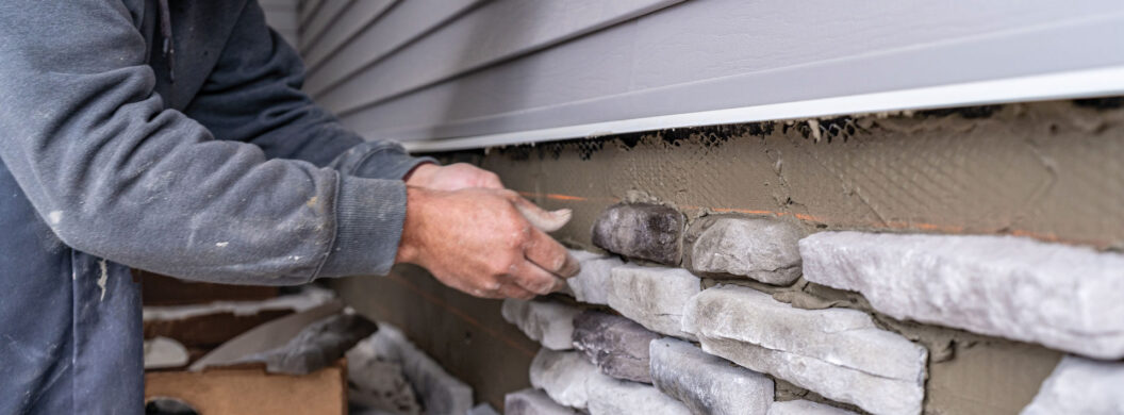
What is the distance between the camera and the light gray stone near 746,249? 1.183 metres
